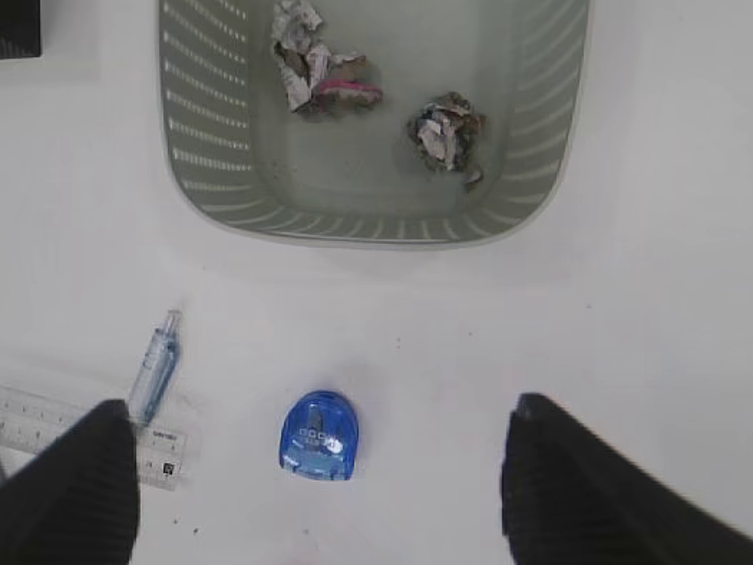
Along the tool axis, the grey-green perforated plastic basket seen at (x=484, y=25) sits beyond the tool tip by 25.0cm.
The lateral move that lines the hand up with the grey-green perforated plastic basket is 8.4cm right.
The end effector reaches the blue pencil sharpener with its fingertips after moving 0.3cm right, 14.1cm down and 16.8cm forward.
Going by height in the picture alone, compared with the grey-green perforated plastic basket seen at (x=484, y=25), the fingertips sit lower.
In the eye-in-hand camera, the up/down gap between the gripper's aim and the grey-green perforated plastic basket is 4.0cm up.
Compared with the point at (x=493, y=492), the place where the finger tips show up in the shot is higher.
